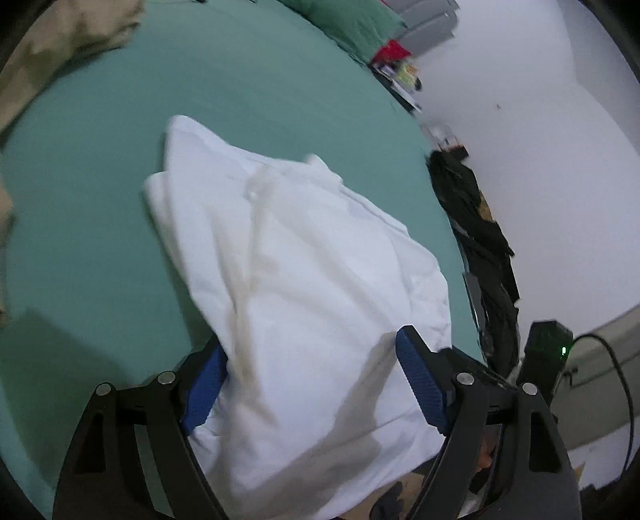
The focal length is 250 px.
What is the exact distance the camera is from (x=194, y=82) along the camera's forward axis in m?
0.133

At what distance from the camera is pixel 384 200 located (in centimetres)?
28.3

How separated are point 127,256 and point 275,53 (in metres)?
0.347

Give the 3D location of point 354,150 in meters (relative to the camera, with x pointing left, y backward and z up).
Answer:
(-0.045, -0.280, 0.137)

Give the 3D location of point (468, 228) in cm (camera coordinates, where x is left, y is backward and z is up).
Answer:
(-45.4, -63.9, 10.1)

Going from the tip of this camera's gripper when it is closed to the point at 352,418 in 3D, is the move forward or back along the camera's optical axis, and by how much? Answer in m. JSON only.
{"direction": "back", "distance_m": 0.026}

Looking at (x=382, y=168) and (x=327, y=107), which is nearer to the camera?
(x=327, y=107)

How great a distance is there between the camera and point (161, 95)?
10.9 cm

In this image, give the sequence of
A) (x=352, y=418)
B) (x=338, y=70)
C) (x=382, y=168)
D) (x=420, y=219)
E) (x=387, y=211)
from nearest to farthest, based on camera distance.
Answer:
1. (x=352, y=418)
2. (x=387, y=211)
3. (x=382, y=168)
4. (x=420, y=219)
5. (x=338, y=70)

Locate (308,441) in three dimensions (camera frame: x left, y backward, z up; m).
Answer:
(0.004, -0.090, -0.081)

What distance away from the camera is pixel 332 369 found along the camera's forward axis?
10.7 centimetres

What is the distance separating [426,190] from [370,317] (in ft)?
1.634

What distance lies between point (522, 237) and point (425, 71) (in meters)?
1.581

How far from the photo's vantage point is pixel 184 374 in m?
0.066

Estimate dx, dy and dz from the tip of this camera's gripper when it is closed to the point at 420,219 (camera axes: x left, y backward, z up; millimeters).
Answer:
(-169, -247, 104)

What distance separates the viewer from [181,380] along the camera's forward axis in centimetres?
6.4

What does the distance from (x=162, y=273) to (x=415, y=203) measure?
15.38 inches

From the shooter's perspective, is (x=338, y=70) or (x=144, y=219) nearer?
(x=144, y=219)

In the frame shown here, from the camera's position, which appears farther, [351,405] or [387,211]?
[387,211]

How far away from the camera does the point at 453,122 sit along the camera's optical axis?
191.8 centimetres

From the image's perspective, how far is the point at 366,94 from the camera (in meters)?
0.539

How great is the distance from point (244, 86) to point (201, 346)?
212 millimetres

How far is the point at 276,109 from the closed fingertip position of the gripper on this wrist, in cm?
19.0

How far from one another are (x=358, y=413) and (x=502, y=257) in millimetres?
833

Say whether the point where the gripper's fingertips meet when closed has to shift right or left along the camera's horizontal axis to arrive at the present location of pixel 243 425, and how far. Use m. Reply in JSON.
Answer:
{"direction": "left", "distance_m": 0.029}

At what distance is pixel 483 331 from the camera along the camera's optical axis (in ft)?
1.643

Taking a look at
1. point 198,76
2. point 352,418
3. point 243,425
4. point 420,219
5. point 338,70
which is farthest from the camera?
point 338,70
